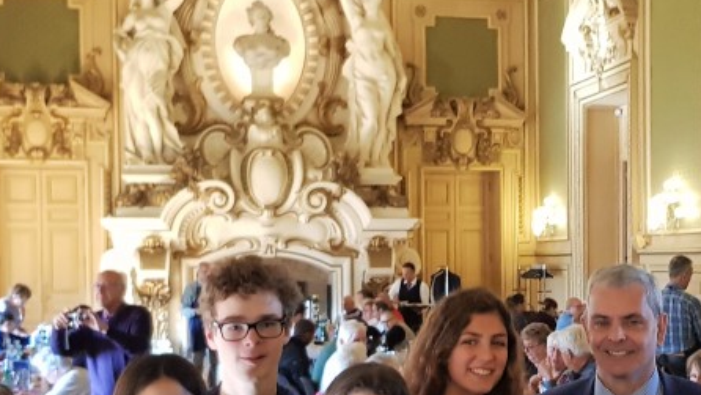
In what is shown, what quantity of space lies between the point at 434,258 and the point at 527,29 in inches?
156

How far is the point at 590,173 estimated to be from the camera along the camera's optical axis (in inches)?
604

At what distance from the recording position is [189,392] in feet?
7.95

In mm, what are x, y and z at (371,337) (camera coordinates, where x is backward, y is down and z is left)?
(-9200, 1182, -181)

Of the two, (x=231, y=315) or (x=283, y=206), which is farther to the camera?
(x=283, y=206)

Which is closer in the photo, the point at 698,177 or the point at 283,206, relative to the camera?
the point at 698,177

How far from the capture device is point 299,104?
1670 centimetres

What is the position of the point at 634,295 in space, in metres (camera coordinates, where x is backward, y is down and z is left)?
(-2.59, 0.24, -0.69)

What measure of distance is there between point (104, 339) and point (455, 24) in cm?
1247

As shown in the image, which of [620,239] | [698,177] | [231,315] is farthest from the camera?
[620,239]

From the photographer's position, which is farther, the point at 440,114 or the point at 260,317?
the point at 440,114

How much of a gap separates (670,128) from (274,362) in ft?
35.8

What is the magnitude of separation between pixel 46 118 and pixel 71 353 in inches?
443

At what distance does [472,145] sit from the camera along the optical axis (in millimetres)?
17195

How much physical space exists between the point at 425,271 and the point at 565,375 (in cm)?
1203

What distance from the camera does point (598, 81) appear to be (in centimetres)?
1479

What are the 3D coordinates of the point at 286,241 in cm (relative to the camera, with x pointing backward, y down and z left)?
(-1585, 64, 89)

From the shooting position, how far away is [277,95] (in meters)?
16.7

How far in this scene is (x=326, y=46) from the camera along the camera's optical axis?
16802 millimetres

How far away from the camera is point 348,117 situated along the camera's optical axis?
16.6 meters

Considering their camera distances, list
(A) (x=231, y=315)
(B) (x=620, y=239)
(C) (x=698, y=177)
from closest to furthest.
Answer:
(A) (x=231, y=315) < (C) (x=698, y=177) < (B) (x=620, y=239)

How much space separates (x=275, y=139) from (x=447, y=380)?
13.5m

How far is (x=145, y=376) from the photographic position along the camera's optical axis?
2.41 m
